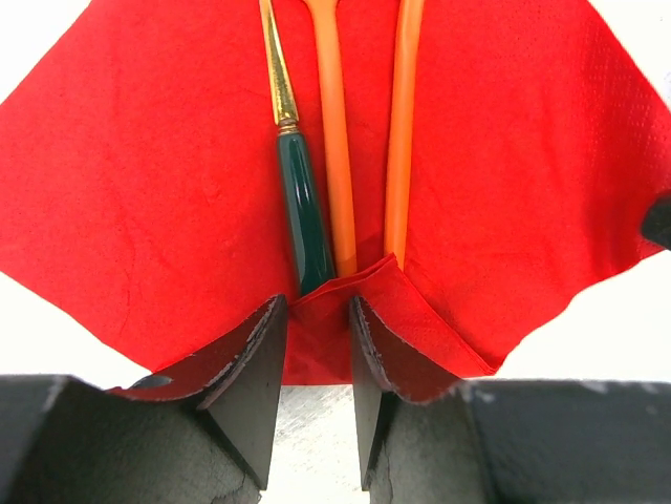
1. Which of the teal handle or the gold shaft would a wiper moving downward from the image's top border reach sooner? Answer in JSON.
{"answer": "the gold shaft"}
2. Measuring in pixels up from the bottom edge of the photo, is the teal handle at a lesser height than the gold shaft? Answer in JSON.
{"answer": "yes"}
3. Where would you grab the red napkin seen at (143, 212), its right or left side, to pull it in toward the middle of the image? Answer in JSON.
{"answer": "right"}
